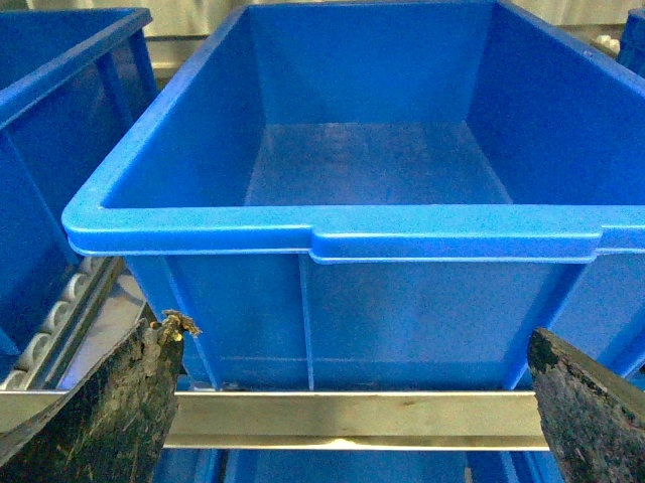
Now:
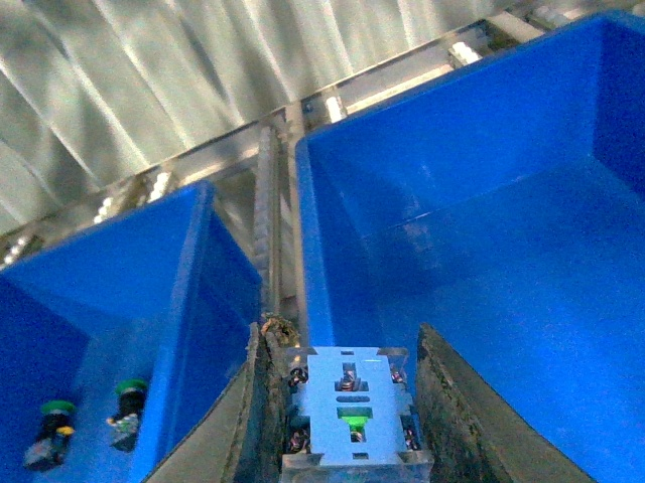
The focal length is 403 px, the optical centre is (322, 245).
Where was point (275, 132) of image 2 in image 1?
hidden
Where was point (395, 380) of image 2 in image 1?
moved
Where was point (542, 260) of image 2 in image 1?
[396, 167]
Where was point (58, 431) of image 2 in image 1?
out of view
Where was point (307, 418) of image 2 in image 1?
moved
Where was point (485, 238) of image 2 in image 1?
[362, 147]
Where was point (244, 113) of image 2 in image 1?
[211, 24]
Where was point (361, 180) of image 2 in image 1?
[281, 65]
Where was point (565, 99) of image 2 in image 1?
[457, 59]
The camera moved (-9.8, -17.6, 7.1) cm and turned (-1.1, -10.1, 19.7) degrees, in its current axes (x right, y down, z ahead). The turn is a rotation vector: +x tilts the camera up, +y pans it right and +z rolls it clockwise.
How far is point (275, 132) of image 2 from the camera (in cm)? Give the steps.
Match in image 1: hidden, so can't triangulate
Depth by eye ≈ 104.3 cm
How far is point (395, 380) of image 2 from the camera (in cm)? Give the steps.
Match in image 1: it moved, so can't triangulate
Depth by eye ≈ 9.2 cm
